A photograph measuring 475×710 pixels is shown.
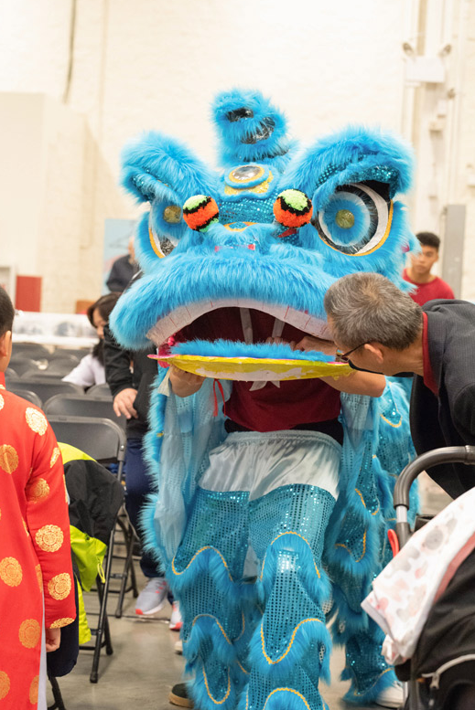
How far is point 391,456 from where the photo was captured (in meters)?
3.40

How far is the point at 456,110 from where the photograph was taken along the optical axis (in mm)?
11563

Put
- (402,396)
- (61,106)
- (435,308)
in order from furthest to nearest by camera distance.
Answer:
(61,106)
(402,396)
(435,308)

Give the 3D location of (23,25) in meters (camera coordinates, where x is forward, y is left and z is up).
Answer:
(13.38, 3.02, 4.66)

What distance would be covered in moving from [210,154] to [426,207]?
3.22 meters

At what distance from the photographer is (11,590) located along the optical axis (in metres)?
2.24

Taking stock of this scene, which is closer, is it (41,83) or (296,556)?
(296,556)

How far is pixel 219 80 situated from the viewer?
1328 cm

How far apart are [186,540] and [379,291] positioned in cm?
135

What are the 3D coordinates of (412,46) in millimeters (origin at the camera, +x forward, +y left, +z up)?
(10983, -2026, 3586)

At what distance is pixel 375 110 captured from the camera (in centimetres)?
1309

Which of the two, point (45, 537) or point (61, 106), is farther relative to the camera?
point (61, 106)

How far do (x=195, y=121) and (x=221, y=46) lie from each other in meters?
1.10

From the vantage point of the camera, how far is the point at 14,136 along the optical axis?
12.2 m

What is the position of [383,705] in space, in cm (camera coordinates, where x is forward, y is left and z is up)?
(347, -53, -128)

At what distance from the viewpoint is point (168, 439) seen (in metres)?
3.12

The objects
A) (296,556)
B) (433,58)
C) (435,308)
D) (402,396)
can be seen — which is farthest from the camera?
(433,58)

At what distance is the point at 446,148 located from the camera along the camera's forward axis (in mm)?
11053

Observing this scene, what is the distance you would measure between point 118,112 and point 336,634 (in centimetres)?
1115

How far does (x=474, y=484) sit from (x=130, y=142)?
167 centimetres

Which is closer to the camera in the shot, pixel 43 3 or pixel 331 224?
pixel 331 224

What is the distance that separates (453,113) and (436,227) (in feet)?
4.86

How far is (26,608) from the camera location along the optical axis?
228 cm
